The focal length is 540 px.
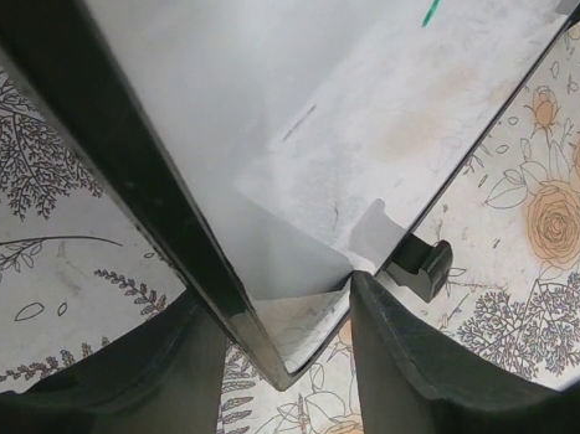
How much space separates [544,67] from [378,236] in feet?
0.53

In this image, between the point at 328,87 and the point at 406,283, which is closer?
the point at 328,87

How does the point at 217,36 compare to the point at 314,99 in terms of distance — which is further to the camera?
the point at 314,99

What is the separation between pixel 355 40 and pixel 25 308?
13.9cm

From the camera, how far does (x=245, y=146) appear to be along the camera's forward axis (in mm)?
61

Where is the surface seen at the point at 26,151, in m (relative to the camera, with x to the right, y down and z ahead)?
(-0.081, -0.020, 0.165)

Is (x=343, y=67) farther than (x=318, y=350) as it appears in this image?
No

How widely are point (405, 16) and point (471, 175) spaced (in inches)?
6.61

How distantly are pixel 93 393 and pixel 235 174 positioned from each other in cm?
3.4

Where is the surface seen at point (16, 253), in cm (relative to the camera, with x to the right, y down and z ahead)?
(-8.3, 1.1, 16.2)

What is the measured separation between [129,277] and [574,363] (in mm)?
206

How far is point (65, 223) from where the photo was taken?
0.17 m

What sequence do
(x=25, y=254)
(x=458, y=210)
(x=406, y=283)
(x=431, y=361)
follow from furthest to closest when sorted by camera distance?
(x=458, y=210), (x=406, y=283), (x=25, y=254), (x=431, y=361)

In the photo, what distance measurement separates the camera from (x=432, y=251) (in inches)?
7.31

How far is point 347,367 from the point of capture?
203 millimetres

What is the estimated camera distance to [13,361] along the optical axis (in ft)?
0.53

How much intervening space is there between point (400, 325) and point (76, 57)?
0.08m

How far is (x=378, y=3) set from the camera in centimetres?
6.6

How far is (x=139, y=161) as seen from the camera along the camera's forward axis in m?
0.05

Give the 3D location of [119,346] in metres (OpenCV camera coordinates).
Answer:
(-0.029, 0.022, 0.091)

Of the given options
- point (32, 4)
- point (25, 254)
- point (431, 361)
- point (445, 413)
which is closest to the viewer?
point (32, 4)

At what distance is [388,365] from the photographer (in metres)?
0.09

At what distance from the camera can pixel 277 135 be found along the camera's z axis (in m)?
0.07
